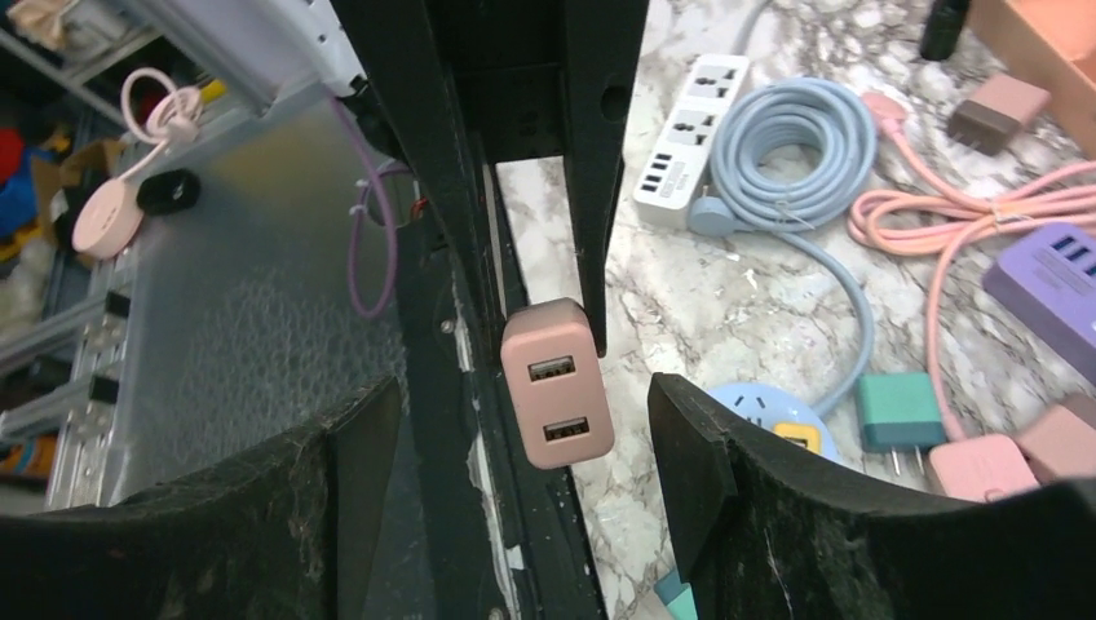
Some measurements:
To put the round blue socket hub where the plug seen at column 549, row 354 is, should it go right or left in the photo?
left
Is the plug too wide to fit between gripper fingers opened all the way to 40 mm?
no
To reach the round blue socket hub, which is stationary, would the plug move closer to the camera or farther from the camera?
farther
